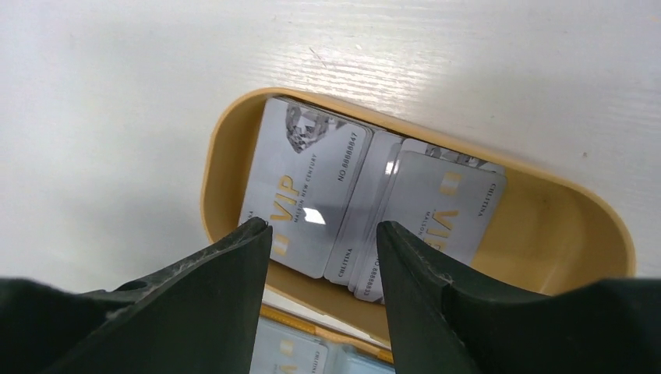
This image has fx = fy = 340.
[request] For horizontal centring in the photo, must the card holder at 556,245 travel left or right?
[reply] left
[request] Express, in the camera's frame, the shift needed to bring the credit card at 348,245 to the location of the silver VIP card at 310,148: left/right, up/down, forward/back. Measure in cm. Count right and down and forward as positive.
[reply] [-1.9, -5.0, -0.7]
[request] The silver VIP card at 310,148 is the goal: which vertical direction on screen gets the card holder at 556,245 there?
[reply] up
